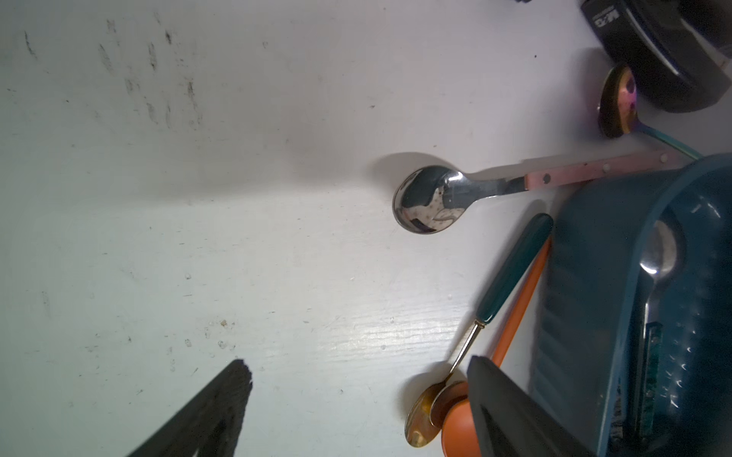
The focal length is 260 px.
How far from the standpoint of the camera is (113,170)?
0.508ft

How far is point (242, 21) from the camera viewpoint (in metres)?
0.149

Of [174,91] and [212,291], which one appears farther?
[212,291]

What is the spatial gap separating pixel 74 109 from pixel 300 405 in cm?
22.9

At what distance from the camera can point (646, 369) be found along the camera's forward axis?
210mm

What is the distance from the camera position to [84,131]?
150 mm

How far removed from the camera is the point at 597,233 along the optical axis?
148 millimetres

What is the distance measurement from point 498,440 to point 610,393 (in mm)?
113

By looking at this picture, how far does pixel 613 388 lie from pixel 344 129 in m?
0.206

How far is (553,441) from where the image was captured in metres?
0.059

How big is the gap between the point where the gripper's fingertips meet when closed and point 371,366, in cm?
11.0

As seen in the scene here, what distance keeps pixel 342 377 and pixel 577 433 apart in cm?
15.2

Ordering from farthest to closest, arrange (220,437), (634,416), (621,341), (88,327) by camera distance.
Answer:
(634,416) → (88,327) → (621,341) → (220,437)

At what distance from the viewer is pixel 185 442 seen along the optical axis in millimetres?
63

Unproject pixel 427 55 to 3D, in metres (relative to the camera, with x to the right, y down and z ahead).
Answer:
(0.041, -0.100, 0.161)

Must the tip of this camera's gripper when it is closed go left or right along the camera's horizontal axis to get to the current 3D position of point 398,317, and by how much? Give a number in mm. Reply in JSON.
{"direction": "right", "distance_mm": 26}

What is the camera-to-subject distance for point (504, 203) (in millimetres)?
182

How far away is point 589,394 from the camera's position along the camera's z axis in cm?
14.9

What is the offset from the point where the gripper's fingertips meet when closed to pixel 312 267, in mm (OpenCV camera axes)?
(-35, -23, 81)

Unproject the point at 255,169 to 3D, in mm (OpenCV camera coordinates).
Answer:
(-68, -33, 162)

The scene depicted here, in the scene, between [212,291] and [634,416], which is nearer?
[212,291]

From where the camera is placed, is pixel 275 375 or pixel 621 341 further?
pixel 275 375

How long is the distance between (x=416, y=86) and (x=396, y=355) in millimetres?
178

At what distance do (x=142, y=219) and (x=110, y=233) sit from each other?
0.021 meters

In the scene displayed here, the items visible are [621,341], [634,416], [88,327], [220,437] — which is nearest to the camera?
[220,437]

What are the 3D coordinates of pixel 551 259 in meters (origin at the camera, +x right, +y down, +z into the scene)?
(0.136, 0.023, 0.185)

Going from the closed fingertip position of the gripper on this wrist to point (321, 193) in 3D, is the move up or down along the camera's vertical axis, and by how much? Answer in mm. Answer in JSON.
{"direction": "up", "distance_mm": 70}
